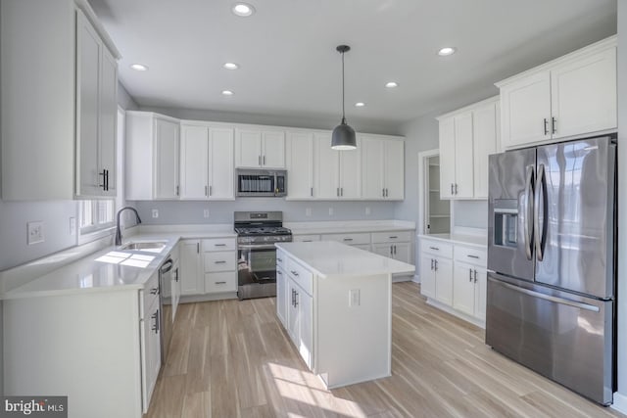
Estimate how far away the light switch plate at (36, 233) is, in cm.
187.8
